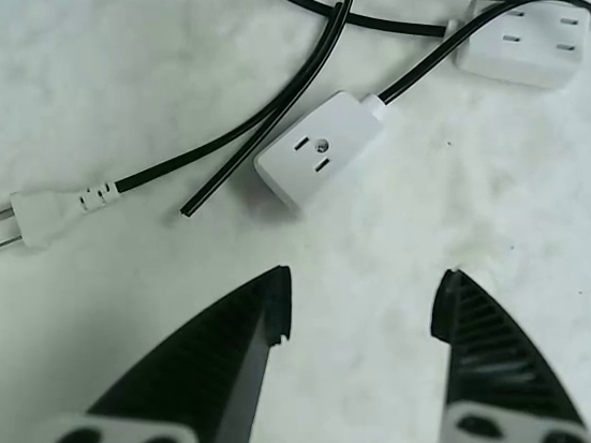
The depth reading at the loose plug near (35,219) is 20 cm.
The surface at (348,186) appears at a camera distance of 20 cm.
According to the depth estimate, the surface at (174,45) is 22 cm from the camera.
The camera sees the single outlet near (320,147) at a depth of 19 cm.
